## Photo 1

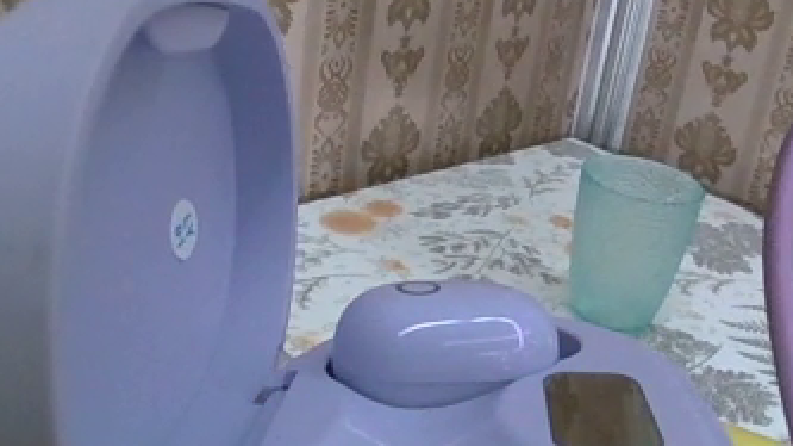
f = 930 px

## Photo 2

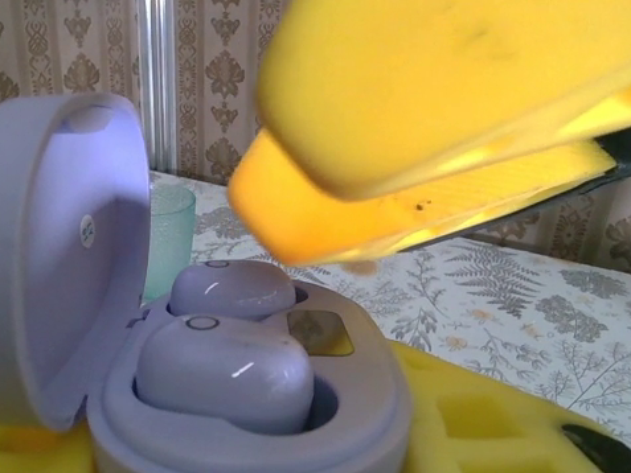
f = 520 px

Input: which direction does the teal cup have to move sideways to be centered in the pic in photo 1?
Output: left
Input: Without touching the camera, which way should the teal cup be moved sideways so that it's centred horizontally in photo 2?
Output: right
